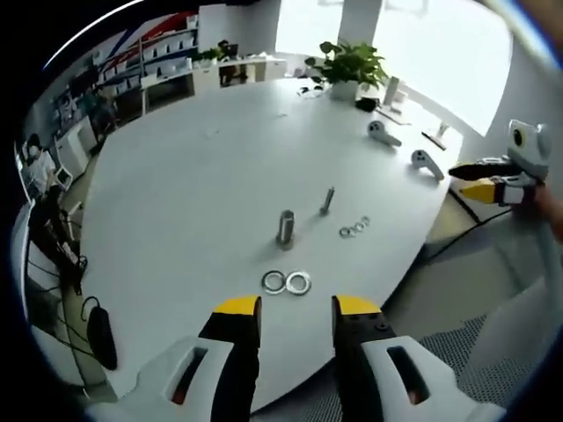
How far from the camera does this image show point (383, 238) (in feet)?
1.012

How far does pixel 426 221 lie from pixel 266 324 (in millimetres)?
382

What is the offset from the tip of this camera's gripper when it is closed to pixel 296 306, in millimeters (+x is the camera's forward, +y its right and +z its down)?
(105, 5, 72)

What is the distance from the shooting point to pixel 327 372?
0.180 meters

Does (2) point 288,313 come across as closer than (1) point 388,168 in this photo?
Yes

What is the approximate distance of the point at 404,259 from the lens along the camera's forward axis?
284mm

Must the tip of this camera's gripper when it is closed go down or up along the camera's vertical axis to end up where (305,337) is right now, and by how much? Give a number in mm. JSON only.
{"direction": "down", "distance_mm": 107}

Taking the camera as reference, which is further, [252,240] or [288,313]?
[252,240]

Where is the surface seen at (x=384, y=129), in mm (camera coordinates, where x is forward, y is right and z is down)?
(517, 299, -283)

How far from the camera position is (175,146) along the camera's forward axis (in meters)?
0.437

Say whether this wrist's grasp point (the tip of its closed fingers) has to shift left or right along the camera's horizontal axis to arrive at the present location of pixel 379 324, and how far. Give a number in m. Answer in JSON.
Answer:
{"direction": "right", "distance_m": 0.045}

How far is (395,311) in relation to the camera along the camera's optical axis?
0.863ft

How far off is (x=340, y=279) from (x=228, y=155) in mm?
368

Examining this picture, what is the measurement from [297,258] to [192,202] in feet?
0.732

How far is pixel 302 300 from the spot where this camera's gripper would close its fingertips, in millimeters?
129

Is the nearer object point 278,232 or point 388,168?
point 278,232

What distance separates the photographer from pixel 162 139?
0.466m

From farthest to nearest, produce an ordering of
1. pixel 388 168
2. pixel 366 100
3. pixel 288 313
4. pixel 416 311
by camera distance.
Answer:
pixel 366 100 → pixel 388 168 → pixel 416 311 → pixel 288 313

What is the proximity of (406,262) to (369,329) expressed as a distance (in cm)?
26.6

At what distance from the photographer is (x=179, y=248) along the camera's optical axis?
0.258 m

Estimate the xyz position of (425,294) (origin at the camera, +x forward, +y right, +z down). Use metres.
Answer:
(0.270, 0.252, 0.152)

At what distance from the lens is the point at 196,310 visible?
0.206 meters

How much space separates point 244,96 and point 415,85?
223.0 centimetres

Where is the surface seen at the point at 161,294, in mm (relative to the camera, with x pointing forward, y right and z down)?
(207, -199, 119)

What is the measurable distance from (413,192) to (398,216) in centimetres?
12.3

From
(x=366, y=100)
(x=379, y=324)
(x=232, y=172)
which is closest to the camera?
(x=379, y=324)

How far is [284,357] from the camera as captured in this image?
0.605 feet
